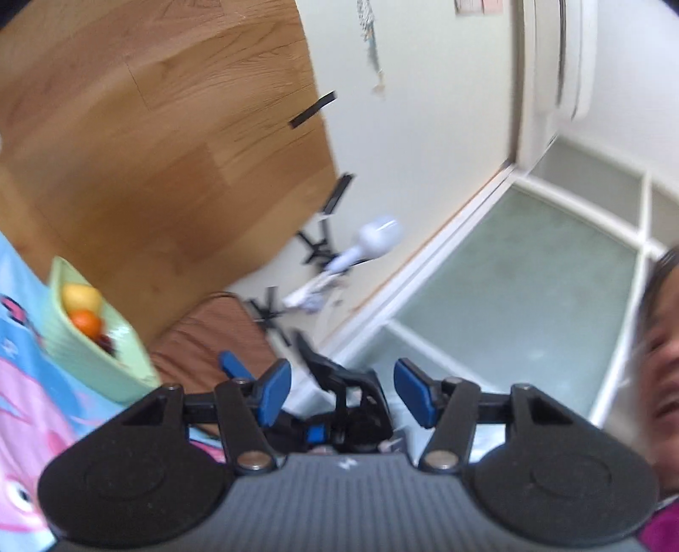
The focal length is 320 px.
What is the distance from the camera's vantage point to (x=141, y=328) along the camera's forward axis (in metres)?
0.485

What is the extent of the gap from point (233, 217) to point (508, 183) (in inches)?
51.58

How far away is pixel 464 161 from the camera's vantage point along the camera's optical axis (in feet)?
3.411

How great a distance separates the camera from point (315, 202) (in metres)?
0.653

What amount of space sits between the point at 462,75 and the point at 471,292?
728 mm

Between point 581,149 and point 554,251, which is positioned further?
point 581,149

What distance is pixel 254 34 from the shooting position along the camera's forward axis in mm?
352

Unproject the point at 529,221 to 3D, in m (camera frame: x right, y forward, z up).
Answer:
(0.763, 1.149, 0.297)

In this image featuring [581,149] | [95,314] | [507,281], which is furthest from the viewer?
[581,149]

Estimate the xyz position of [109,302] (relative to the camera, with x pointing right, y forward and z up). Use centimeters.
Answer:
(-39.5, 41.7, -1.6)

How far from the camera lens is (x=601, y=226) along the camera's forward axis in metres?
1.076

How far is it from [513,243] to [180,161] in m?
1.128

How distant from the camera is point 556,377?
30.18 inches

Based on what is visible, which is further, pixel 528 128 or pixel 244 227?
pixel 528 128

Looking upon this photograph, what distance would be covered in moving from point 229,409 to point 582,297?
1.194 metres

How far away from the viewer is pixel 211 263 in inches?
20.70

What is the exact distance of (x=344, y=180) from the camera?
686 millimetres

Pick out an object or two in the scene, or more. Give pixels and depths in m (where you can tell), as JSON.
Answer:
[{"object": "dark cherry", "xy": [106, 342]}, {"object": "green bowl", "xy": [85, 361], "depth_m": 0.225}, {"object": "worktop", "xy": [19, 297]}, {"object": "brown cushion", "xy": [212, 331], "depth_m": 0.596}, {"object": "yellow fruit", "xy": [81, 297], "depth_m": 0.273}]
